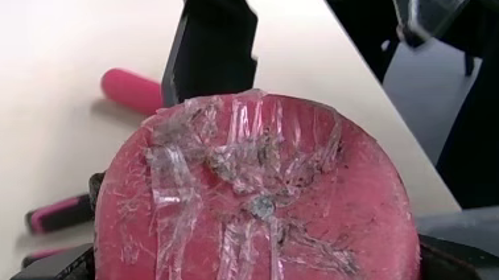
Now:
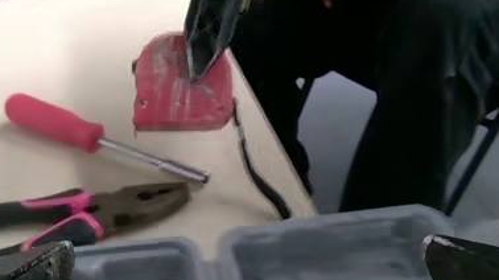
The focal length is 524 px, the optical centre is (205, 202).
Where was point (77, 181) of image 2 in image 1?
hidden
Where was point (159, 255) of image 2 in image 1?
hidden
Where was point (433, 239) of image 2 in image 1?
on the gripper
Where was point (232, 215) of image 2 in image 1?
hidden
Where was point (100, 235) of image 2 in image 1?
hidden
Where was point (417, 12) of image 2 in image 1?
out of view
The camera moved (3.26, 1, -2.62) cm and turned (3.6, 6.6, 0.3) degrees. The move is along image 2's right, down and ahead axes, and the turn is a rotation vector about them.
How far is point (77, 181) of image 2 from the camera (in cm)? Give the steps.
Match in image 1: hidden, so can't triangulate
Depth ≈ 33.2 cm
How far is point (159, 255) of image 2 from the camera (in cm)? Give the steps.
Match in image 1: hidden, so can't triangulate
Depth ≈ 25.9 cm
